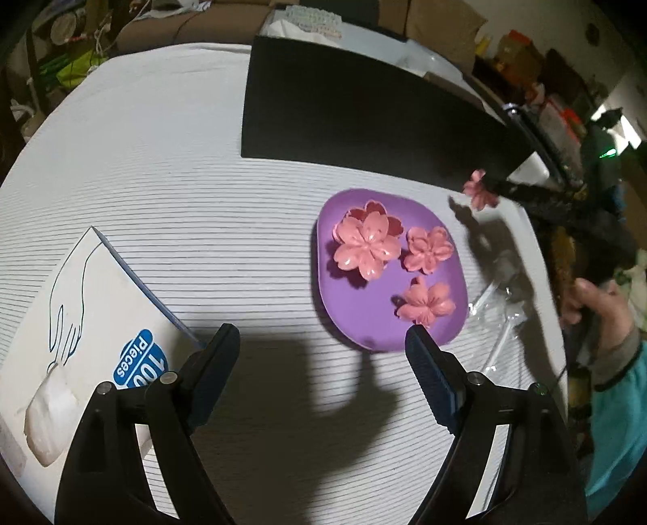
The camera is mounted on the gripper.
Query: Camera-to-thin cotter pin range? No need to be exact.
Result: Thin cotter pin not visible.
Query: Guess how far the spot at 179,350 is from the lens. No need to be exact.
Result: 111 millimeters.
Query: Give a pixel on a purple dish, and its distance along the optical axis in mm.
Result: 344,315, 167 millimeters
